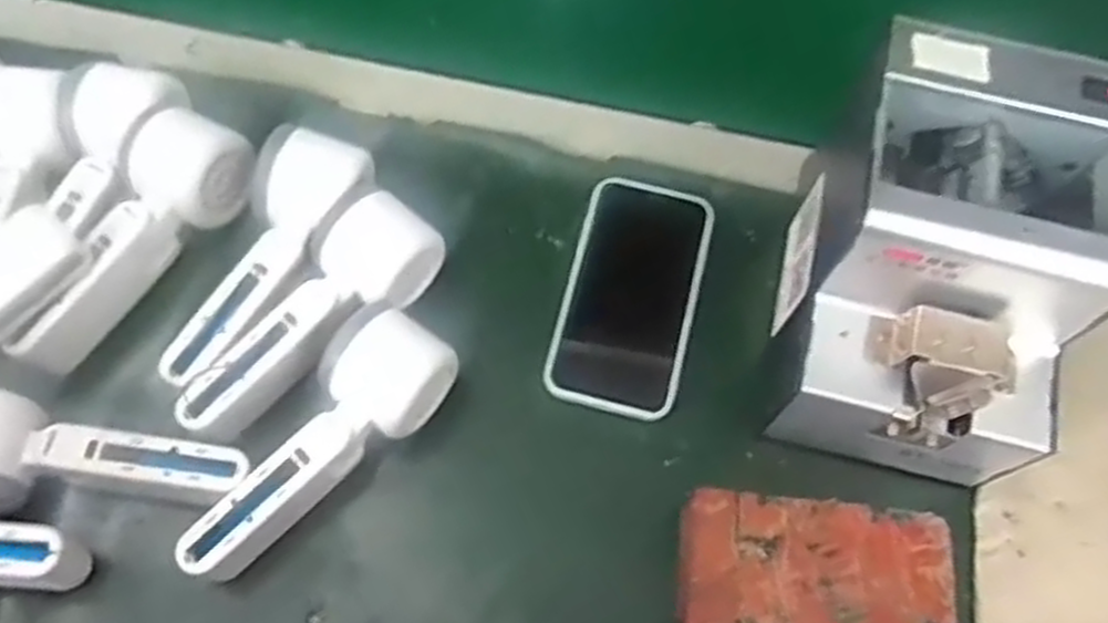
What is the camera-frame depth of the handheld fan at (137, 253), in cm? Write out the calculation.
Edge pixels: (214, 121), (55, 374)
Actual size across the view ≈ 16.5 cm
Apparent size = √((214 − 55)² + (374 − 121)²) = 299 px
Focal length ≈ 870 px
Distance = focal length × actual size / apparent size = 870 × 16.5 / 299 = 48.0 cm
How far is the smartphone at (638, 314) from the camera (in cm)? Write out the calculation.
Edge pixels: (661, 186), (601, 411)
Actual size across the view ≈ 13.7 cm
Apparent size = √((661 − 601)² + (411 − 186)²) = 233 px
Distance = focal length × actual size / apparent size = 870 × 13.7 / 233 = 51.2 cm
